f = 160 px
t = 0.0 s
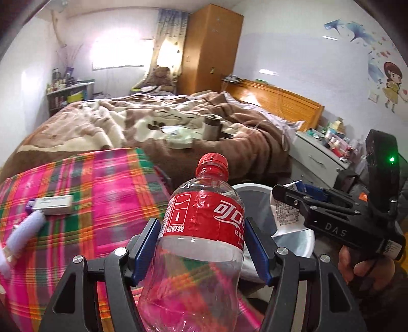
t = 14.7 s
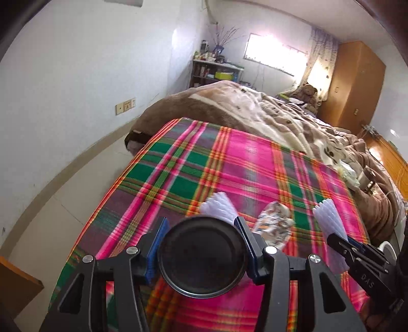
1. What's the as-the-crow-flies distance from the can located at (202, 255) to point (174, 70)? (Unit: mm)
1979
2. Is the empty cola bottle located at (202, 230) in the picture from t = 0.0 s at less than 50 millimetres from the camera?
No
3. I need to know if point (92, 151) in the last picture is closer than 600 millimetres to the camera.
No
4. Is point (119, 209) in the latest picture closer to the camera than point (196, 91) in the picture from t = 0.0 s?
Yes
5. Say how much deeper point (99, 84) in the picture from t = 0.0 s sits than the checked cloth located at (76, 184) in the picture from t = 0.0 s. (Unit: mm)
1452
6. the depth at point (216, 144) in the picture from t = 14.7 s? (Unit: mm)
330
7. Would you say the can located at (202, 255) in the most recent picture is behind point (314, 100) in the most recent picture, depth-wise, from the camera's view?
No
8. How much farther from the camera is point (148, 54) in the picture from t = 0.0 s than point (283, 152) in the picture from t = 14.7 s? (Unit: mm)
1416
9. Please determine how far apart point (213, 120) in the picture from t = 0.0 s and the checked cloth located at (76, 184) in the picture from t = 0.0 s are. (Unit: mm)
620
